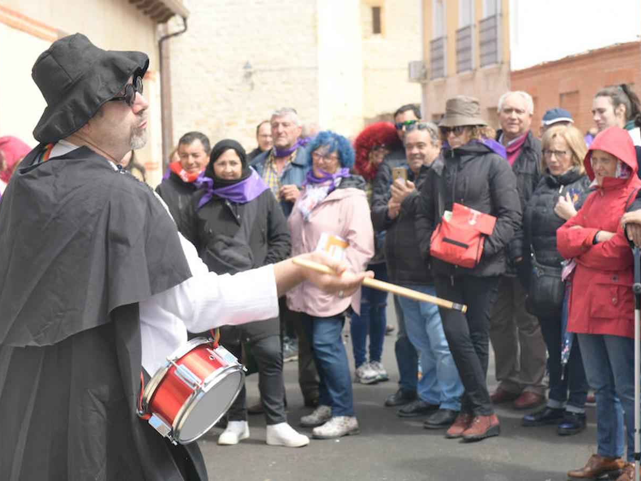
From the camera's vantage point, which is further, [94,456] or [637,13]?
[637,13]

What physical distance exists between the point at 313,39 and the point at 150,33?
574 inches

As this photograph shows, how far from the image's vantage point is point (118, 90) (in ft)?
9.42

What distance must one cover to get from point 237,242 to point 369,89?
36569 mm

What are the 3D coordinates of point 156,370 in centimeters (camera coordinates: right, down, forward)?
(-48, 38, 287)

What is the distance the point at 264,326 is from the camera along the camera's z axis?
6.60 metres

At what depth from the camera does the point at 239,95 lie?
3412 cm

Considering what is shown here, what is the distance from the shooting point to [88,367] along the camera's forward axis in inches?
108

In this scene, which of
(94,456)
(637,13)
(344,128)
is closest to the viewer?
(94,456)

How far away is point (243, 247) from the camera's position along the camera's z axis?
6586mm

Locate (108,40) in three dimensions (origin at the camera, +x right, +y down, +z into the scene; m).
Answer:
(-3.46, -3.26, 16.12)

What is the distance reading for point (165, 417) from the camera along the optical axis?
276 cm

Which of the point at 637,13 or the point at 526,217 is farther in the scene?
the point at 637,13

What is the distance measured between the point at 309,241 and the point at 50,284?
4217mm

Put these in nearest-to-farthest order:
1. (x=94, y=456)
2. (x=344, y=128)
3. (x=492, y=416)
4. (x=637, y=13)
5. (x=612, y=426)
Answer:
(x=94, y=456) < (x=612, y=426) < (x=492, y=416) < (x=637, y=13) < (x=344, y=128)

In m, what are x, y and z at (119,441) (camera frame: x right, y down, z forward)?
(-0.57, 0.56, 2.79)

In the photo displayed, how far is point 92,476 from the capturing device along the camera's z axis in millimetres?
2707

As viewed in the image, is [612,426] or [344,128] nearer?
[612,426]

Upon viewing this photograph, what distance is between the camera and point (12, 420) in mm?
2824

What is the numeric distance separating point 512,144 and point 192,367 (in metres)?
5.01

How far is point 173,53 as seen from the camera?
34344 mm

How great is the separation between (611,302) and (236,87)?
97.6 ft

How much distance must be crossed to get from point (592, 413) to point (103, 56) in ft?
17.0
